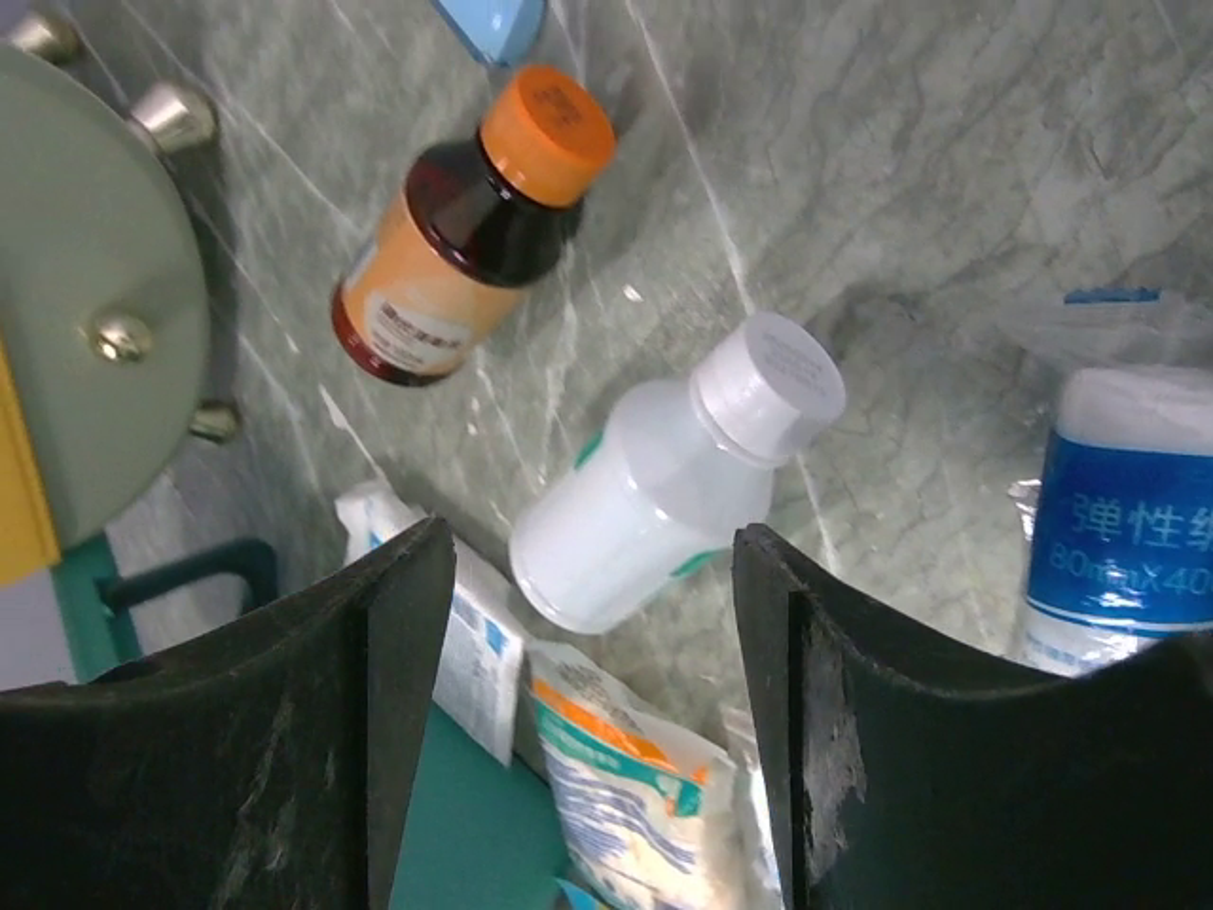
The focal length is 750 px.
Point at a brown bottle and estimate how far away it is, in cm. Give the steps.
Pixel: (482, 217)
Opposite edges: (412, 169), (531, 284)
Apparent size = √((531 − 412)² + (284 − 169)²) = 165 px
True size ≈ 4.0 cm
Depth = focal length × true size ÷ apparent size = 750 × 4.0 ÷ 165 = 18.2 cm
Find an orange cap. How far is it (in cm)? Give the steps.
Pixel: (544, 133)
Opposite edges: (499, 98), (596, 175)
Apparent size = √((596 − 499)² + (175 − 98)²) = 124 px
True size ≈ 2.7 cm
Depth = focal length × true size ÷ apparent size = 750 × 2.7 ÷ 124 = 16.3 cm
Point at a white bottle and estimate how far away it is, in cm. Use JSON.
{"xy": [658, 493], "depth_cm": 16.7}
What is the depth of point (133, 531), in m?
0.583
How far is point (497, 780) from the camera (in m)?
0.310
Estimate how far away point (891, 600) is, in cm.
18.8
